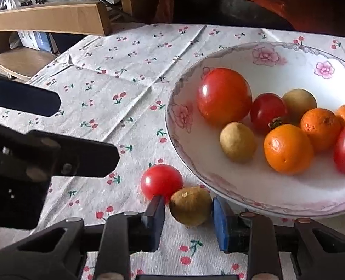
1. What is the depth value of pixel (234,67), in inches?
9.4 inches
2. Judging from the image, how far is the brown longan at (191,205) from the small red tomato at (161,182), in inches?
1.3 inches
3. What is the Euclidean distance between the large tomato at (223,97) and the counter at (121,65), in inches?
6.7 inches
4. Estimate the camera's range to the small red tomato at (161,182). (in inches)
6.7 inches
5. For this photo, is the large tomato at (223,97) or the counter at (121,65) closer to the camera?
the large tomato
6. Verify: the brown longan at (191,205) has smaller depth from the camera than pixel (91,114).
yes
